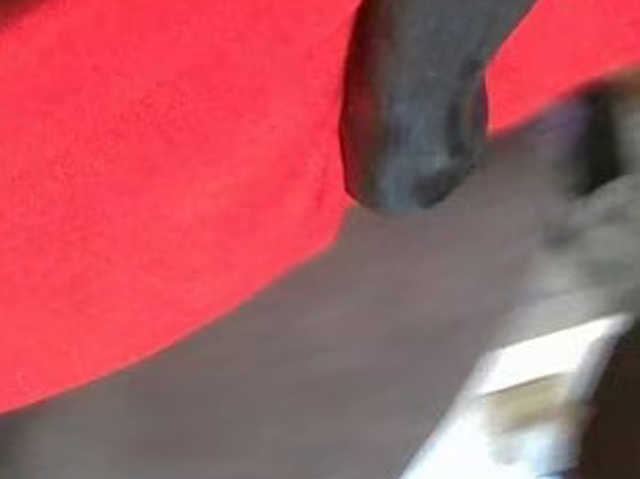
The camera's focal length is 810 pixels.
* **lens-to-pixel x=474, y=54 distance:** 0.066 metres
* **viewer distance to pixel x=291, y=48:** 0.064 metres
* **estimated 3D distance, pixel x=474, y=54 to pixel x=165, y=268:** 0.039 metres
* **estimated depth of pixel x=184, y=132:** 0.066 metres
